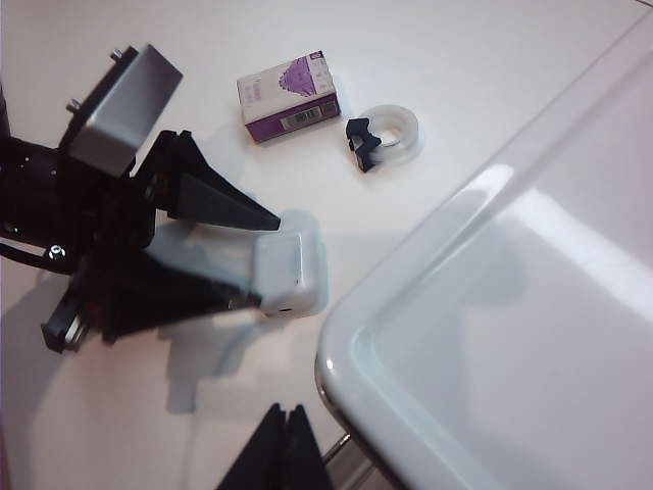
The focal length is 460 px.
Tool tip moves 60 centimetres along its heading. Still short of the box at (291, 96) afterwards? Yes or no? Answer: no
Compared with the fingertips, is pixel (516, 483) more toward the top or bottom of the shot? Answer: bottom
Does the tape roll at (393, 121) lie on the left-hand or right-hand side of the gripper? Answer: right
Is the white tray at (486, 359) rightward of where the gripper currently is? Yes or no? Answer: yes
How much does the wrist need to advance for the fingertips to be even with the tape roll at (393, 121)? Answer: 27.1 centimetres
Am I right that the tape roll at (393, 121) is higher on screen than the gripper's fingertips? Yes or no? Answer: yes
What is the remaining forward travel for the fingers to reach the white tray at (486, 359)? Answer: 11.8 centimetres
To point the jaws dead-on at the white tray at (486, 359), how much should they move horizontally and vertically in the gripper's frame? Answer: right by 8.8 centimetres / down by 9.9 centimetres
